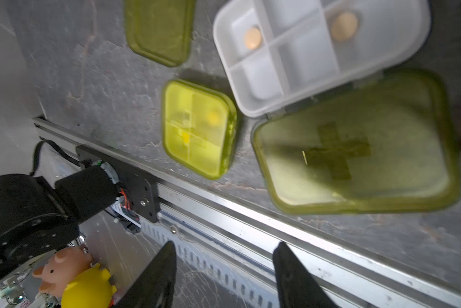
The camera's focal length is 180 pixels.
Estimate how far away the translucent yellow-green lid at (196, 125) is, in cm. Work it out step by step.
Physical size ≈ 6.7 cm
Edge pixels: (189, 167), (204, 87)
Apparent size = √((204 − 189)² + (167 − 87)²) = 81 px
Distance from the camera = focal length × physical size / apparent size = 180 × 6.7 / 81 = 14.9 cm
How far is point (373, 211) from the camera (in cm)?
11.2
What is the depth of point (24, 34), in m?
0.300
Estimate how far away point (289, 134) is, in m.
0.125
